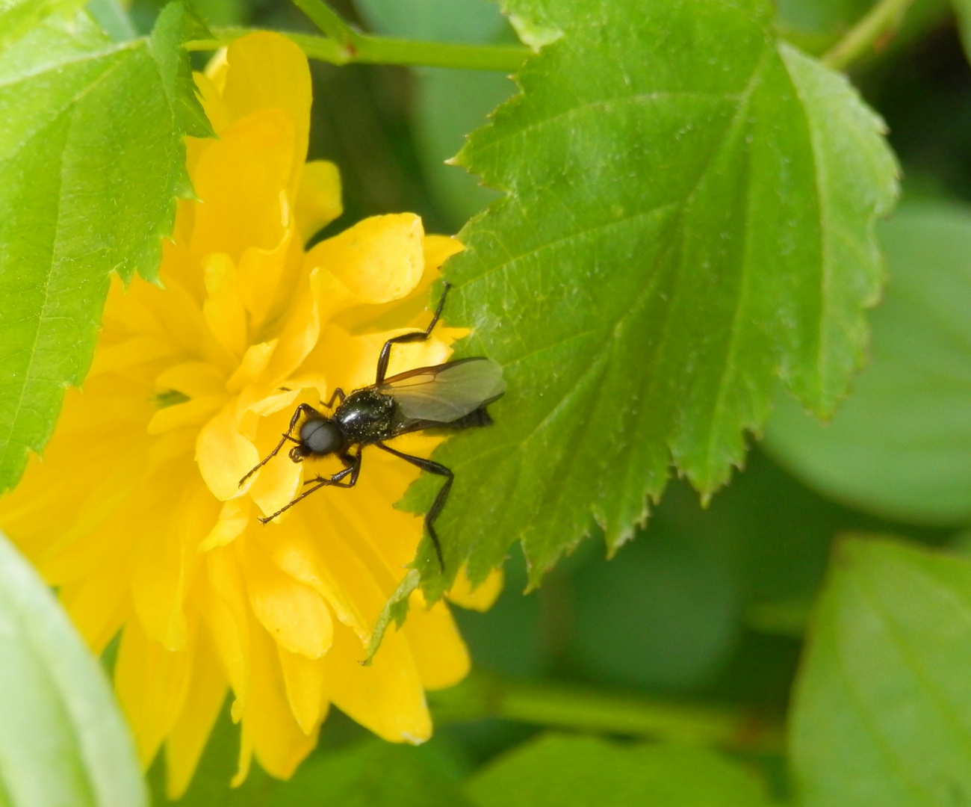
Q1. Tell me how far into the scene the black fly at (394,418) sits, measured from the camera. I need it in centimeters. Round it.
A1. 9 centimeters

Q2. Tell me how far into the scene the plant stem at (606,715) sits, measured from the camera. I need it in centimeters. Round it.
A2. 11 centimeters

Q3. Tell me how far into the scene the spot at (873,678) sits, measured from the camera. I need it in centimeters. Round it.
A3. 10 centimeters

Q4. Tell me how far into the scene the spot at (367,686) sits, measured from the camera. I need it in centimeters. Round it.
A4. 8 centimeters

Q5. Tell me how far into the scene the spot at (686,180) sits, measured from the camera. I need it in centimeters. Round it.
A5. 8 centimeters

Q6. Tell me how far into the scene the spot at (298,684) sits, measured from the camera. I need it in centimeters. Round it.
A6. 8 centimeters

